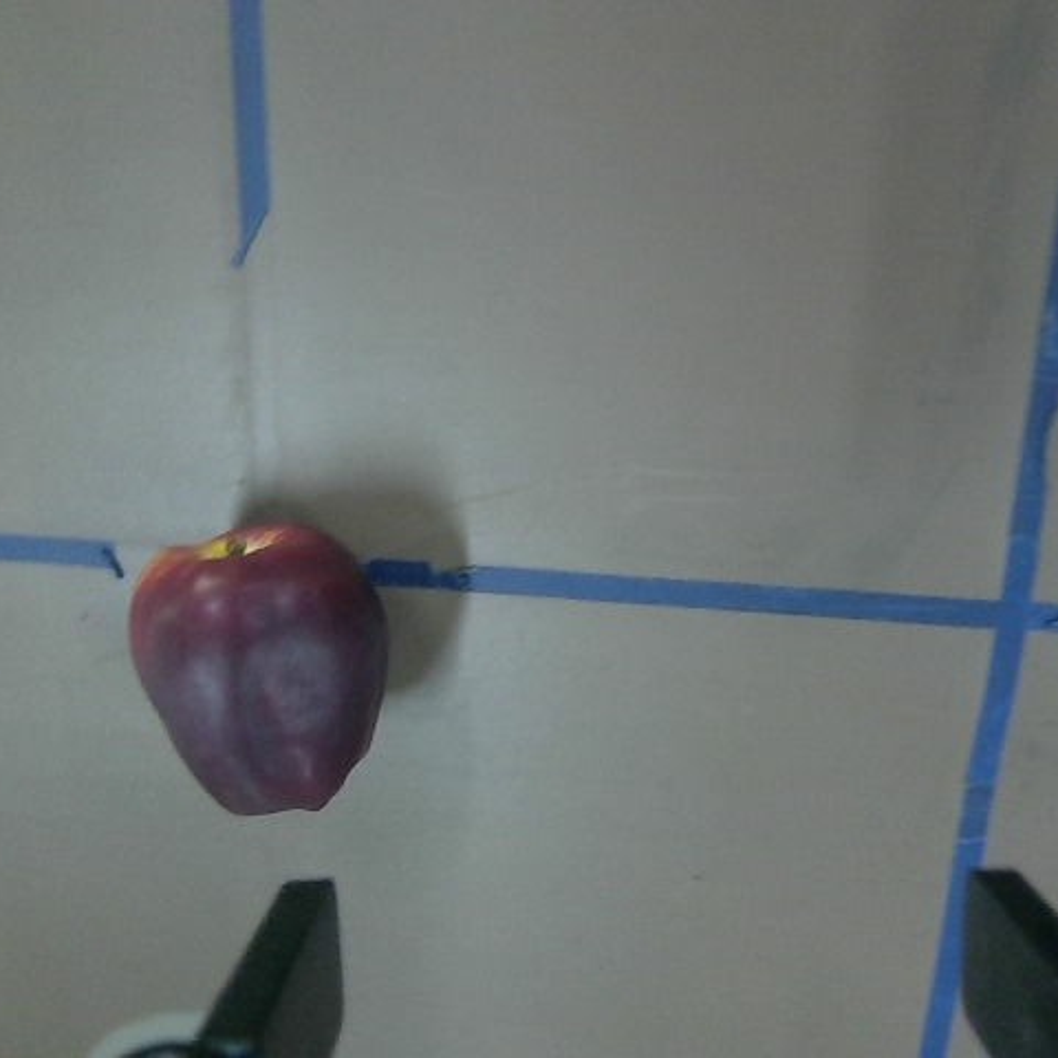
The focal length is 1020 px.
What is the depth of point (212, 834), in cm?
38.0
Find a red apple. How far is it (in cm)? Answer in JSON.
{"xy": [258, 629], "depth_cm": 29.2}
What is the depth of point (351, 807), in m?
0.371
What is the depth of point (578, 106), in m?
0.295
